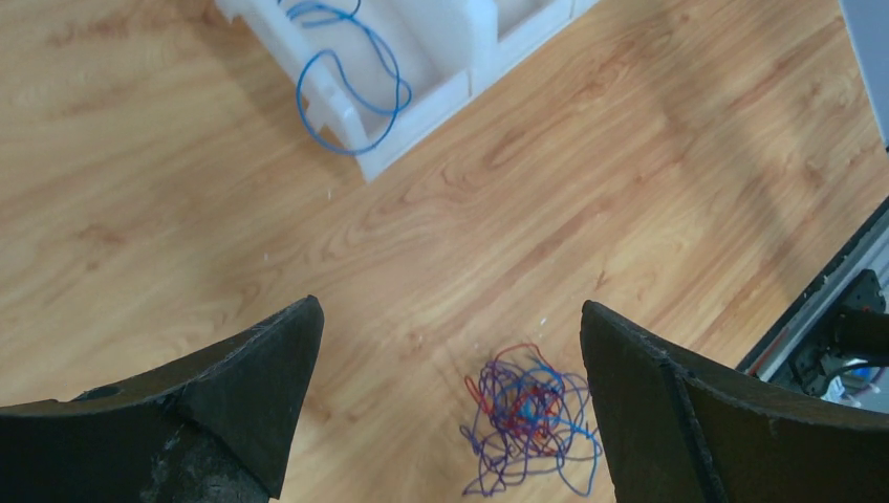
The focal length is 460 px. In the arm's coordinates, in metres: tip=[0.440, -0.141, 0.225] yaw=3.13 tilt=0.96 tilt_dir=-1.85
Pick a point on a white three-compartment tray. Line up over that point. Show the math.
White three-compartment tray: at (461, 41)
Going straight down, the gripper lands at: (351, 281)
Gap right in the image ≈ 0.064 m
Gap up in the image ≈ 0.171 m
Image right, in the arm's axes = (cos(yaw), sin(yaw)) = (cos(3.13), sin(3.13)) = (-1.000, 0.012)
Image up, in the arm's axes = (-sin(yaw), cos(yaw)) = (-0.012, -1.000)
Move = gap right × image right + gap up × image up = 0.064 × (-1.000, 0.012) + 0.171 × (-0.012, -1.000) = (-0.066, -0.170) m
Target = tip + move = (0.440, -0.141) + (-0.066, -0.170) = (0.374, -0.311) m
Length of the move = √((-0.066)² + (-0.170)²) = 0.182 m
Already lined up (within 0.02 m)? 0.182 ≥ 0.02, so no
